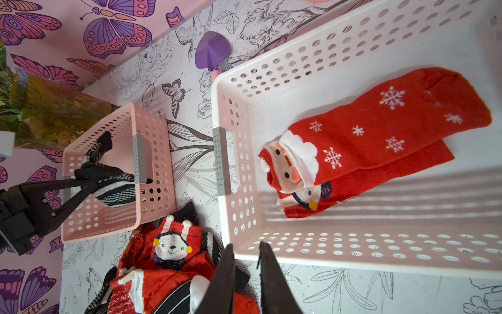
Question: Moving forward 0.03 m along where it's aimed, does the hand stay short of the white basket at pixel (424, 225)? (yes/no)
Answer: yes

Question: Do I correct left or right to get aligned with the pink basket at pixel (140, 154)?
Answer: From what I can see, left.

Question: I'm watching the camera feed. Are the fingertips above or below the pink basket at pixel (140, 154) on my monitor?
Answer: In the 2D image, the fingertips are below the pink basket at pixel (140, 154).

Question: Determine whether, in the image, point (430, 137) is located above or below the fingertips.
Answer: In the image, point (430, 137) is above the fingertips.

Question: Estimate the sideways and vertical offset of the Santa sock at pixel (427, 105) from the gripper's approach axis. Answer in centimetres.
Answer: Go 17.3 cm right and 5.1 cm up.

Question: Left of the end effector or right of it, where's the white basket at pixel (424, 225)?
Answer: Right, as far as I can tell.

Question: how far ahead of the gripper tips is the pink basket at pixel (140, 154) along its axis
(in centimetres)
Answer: About 20.4 cm along the axis.

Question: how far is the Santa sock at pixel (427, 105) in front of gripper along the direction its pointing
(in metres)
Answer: Still 0.109 m.

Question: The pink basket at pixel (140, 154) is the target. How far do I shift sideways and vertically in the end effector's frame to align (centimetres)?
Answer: Shift 18.2 cm left and 4.6 cm down.

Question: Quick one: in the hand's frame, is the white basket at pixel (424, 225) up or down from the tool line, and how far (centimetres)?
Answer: Go 5.7 cm down.

